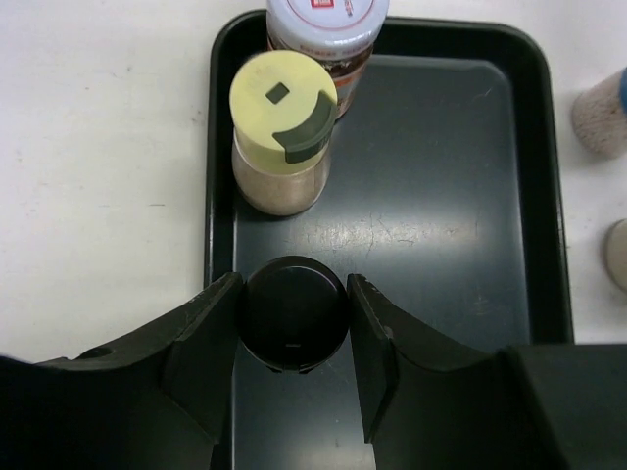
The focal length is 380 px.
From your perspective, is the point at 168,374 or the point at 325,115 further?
the point at 325,115

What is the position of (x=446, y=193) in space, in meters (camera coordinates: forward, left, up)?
(0.279, -0.103, 0.034)

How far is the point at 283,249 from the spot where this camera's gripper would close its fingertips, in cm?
11.4

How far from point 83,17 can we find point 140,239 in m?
0.168

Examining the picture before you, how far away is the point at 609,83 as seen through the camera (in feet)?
0.873

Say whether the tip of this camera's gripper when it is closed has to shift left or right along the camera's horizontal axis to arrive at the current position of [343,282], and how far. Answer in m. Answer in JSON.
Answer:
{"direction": "right", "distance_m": 0.030}

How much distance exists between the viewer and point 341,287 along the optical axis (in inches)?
5.39

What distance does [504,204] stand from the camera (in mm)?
282

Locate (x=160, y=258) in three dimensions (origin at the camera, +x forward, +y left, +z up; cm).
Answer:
(25.6, 9.8, -1.2)

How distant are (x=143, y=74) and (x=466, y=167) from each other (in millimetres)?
244

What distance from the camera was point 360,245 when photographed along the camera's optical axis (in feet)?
0.880

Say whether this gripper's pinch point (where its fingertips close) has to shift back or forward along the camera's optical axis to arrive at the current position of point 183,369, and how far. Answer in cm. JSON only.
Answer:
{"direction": "back", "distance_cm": 6.9}

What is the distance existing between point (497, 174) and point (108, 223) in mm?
281

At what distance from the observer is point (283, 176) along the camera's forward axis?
193mm

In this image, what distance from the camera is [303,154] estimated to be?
0.551 ft

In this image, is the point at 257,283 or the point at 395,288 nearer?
the point at 257,283

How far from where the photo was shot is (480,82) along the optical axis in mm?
292

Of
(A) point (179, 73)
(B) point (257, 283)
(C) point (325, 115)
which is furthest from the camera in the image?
(A) point (179, 73)

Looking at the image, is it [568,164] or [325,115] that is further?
[568,164]

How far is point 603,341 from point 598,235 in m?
0.078

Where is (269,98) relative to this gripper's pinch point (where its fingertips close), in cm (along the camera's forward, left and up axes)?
(1.4, 1.1, 7.8)

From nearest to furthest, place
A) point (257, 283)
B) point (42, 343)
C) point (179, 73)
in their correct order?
point (257, 283) → point (42, 343) → point (179, 73)

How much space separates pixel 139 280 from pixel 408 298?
0.183 metres

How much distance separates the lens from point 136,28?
0.274 m

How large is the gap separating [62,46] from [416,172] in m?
0.269

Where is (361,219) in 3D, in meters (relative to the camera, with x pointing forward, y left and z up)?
(0.271, -0.039, 0.015)

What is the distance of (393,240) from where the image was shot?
0.271 metres
